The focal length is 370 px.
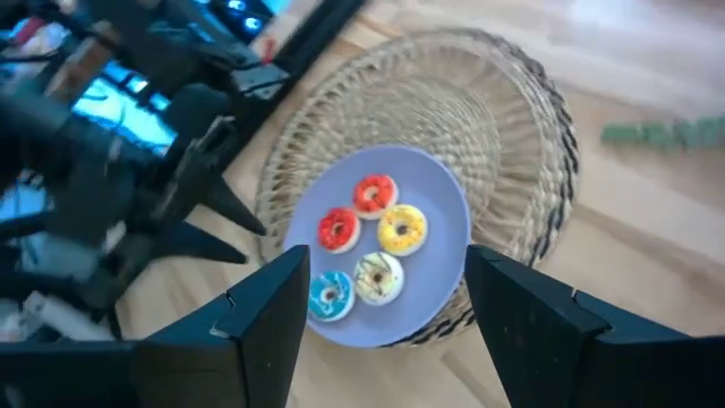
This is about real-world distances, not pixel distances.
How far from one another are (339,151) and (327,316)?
0.200 m

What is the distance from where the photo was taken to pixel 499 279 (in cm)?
8.5

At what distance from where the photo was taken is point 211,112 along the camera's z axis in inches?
10.00

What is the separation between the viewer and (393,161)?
0.380 meters

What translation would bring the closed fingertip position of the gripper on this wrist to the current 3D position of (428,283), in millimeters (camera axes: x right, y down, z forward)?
(50, 54, 215)

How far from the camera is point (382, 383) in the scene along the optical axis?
12.74 inches

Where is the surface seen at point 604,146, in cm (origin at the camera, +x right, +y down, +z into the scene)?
(20.8, -4.7, 31.1)

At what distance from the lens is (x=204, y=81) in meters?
0.478

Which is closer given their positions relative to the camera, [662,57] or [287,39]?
[662,57]

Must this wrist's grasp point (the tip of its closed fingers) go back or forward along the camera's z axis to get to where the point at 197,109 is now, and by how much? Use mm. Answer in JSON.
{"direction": "forward", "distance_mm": 142}

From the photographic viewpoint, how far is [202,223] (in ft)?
1.769

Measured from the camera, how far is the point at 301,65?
54.8 centimetres

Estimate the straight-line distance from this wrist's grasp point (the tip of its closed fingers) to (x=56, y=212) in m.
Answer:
0.214

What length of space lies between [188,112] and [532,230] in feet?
0.926

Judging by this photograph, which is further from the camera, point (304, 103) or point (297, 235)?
point (304, 103)

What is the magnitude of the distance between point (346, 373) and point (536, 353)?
0.305 metres

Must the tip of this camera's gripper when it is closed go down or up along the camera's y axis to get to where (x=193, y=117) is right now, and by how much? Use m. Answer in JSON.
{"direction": "up", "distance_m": 0.076}

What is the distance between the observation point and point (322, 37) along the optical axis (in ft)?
1.790

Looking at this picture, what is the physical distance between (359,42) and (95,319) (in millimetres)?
547

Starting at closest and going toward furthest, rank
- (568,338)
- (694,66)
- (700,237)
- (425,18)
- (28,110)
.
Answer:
(568,338) → (28,110) → (700,237) → (694,66) → (425,18)

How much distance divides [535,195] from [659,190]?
0.087m

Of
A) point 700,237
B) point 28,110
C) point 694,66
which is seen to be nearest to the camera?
point 28,110

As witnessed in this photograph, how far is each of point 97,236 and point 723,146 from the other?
17.28 inches

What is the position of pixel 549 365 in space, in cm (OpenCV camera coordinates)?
(3.5, 3.1, 6.8)

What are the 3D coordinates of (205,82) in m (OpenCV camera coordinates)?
(-0.203, -0.156, 0.479)

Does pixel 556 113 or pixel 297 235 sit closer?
pixel 556 113

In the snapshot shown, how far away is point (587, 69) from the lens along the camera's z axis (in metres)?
0.344
